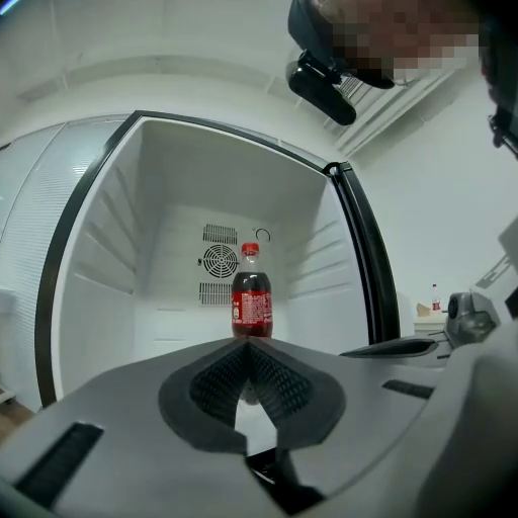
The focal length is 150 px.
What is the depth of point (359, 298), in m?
0.212
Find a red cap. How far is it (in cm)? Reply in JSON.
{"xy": [250, 249], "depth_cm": 24.3}
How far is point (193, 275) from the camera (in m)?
0.323
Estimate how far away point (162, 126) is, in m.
0.174
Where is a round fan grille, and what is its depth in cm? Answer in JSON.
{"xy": [221, 261], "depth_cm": 35.4}
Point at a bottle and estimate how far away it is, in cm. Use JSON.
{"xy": [250, 286], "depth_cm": 21.0}
